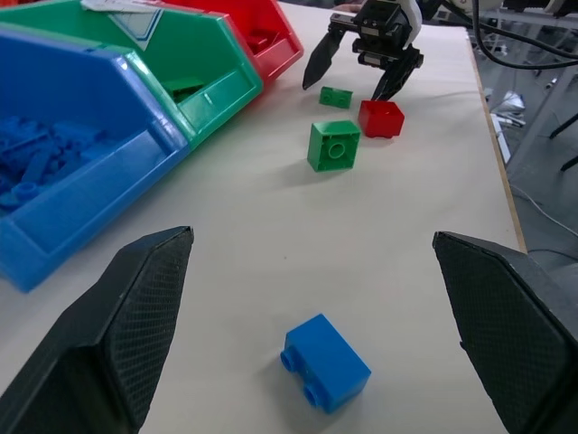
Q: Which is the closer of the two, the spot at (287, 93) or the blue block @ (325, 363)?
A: The blue block @ (325, 363) is nearer.
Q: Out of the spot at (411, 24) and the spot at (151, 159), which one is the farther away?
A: The spot at (411, 24), I'd say.
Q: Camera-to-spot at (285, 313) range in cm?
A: It's about 17.3 centimetres away.
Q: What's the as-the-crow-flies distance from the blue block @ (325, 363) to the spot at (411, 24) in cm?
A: They're about 32.8 centimetres apart.
